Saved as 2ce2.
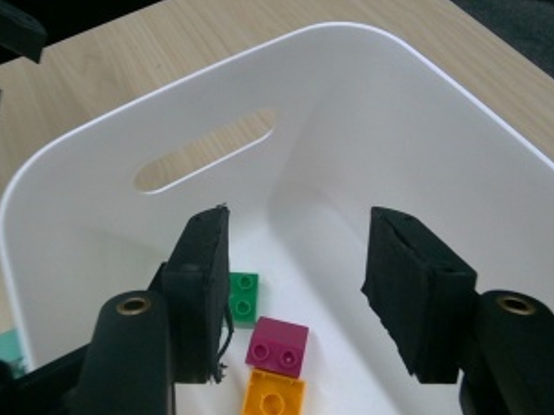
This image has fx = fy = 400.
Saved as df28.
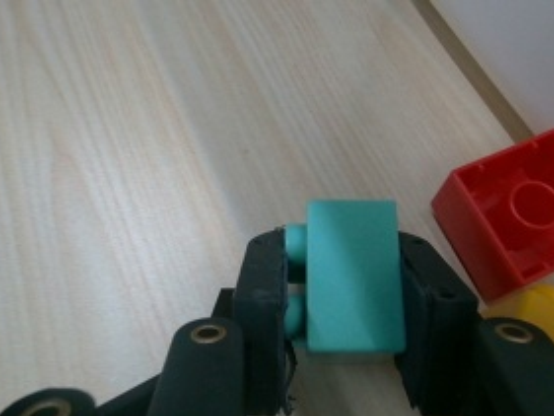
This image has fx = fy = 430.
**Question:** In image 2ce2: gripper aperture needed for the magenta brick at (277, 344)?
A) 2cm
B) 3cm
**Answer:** B) 3cm

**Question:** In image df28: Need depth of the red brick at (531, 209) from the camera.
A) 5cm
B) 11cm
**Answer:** B) 11cm

